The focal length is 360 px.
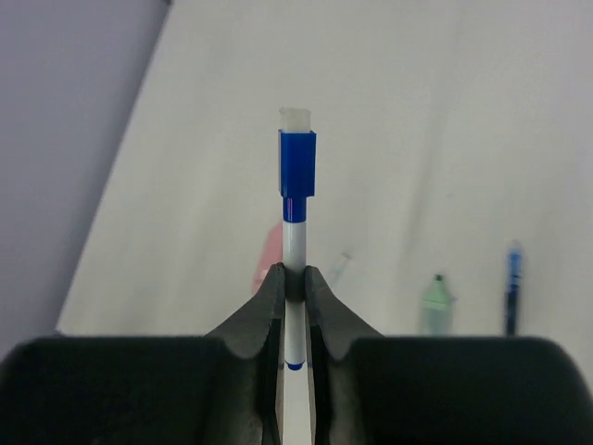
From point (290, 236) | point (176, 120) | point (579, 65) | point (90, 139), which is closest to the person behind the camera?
point (290, 236)

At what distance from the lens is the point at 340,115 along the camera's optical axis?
43.6 centimetres

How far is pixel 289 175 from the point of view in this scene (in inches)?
5.06

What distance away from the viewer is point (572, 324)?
0.279 meters

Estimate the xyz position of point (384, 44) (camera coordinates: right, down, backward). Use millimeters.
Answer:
(101, -216, -429)

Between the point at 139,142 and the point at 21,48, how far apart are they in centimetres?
21.3

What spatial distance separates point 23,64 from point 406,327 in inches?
26.77

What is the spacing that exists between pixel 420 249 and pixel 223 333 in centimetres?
30.2

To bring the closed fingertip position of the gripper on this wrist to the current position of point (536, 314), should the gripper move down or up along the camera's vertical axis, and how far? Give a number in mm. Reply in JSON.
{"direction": "down", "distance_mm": 52}

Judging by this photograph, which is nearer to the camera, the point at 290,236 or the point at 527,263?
the point at 290,236

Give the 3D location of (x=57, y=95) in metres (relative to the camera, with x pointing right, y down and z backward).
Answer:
(-0.414, -0.223, -0.613)

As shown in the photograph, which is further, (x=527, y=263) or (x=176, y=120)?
(x=176, y=120)

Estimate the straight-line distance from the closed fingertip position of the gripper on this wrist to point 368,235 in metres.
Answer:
0.244

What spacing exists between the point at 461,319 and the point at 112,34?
745 millimetres

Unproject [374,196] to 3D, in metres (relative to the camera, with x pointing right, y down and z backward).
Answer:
(0.080, -0.033, -0.389)

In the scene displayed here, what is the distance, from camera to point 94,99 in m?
0.660

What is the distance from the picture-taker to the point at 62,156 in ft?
2.085

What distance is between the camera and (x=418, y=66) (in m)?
0.400

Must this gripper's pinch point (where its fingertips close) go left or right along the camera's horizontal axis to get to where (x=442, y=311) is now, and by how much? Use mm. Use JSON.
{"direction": "right", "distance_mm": 127}

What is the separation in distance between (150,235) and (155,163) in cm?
12.5

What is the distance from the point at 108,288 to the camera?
58.8cm

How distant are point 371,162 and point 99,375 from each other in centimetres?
39.0

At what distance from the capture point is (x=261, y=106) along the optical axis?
50.9cm

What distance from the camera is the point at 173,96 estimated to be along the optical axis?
2.047 feet

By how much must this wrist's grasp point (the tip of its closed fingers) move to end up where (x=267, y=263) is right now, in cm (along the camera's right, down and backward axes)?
(-3.7, 2.5, -28.1)

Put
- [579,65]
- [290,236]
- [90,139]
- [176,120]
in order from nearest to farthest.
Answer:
1. [290,236]
2. [579,65]
3. [176,120]
4. [90,139]
